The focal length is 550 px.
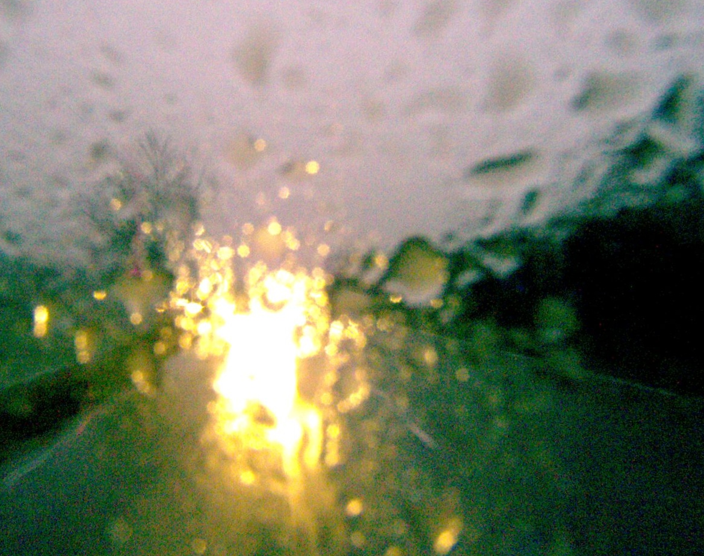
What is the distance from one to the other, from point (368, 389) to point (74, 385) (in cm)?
500

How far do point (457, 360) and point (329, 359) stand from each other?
288cm

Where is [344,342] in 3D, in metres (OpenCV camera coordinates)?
(-0.42, 2.07, 17.73)

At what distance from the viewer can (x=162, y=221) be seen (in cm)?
3124

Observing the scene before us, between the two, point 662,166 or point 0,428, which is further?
point 662,166

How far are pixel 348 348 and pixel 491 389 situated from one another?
6857mm

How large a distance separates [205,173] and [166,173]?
393 cm

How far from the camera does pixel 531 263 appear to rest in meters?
25.0

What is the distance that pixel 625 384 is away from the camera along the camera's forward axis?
9.73 meters

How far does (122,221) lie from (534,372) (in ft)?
77.2

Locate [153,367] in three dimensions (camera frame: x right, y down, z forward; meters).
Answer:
(-4.72, 2.09, 12.18)

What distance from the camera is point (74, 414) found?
7133 mm

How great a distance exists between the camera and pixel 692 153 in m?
16.4

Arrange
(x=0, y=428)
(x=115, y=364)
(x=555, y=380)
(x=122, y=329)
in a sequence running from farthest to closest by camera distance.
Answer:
(x=122, y=329), (x=115, y=364), (x=555, y=380), (x=0, y=428)

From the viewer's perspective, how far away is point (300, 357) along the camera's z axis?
13389 mm

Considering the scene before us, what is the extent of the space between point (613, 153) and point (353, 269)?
187ft

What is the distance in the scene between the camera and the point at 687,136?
16510 millimetres

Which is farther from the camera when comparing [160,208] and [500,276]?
[160,208]

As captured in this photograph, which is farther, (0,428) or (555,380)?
(555,380)

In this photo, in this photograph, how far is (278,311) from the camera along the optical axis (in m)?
19.8

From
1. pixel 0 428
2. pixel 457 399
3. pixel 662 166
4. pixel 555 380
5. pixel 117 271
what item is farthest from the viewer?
pixel 117 271

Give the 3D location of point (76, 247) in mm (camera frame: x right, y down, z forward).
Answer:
(-15908, -1807, 29177)

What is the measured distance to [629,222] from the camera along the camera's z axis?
1730 centimetres
